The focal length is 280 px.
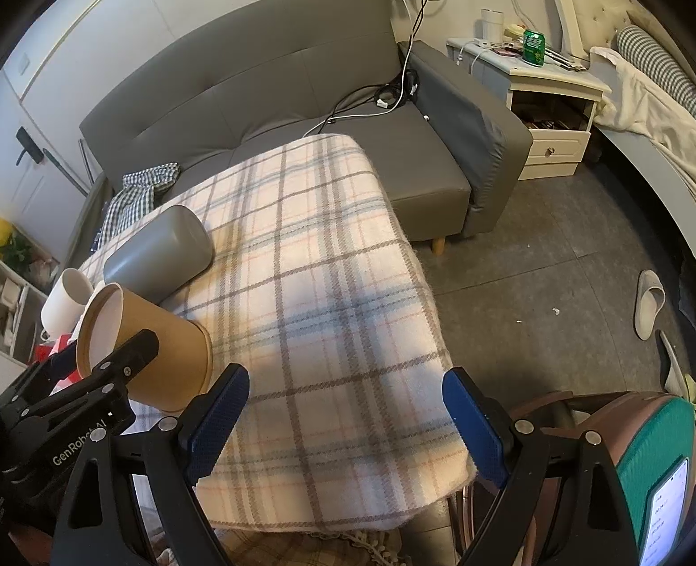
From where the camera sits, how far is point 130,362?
10.9cm

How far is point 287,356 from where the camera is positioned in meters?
0.185

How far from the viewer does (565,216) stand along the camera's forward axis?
734 mm

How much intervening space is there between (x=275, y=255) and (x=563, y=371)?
737 millimetres

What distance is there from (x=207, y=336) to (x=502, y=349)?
0.657 m

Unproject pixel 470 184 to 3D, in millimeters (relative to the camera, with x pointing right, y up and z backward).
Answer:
(259, 210, -517)

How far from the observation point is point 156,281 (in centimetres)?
20.4

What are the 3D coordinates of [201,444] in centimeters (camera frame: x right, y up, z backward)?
(-4.3, -4.7, -6.2)

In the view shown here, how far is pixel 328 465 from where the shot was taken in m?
0.143

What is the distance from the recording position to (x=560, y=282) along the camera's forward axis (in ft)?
2.099

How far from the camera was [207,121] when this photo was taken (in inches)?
27.52

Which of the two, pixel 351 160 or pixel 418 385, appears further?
pixel 351 160

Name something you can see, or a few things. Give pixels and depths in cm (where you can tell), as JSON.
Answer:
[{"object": "table", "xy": [324, 283], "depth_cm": 20.7}, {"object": "green can", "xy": [535, 46]}]

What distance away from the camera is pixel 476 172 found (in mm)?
484

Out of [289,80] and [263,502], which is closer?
[263,502]

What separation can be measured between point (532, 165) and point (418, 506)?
107.2 cm

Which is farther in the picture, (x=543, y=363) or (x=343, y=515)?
(x=543, y=363)

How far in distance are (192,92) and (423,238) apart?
2.742 feet
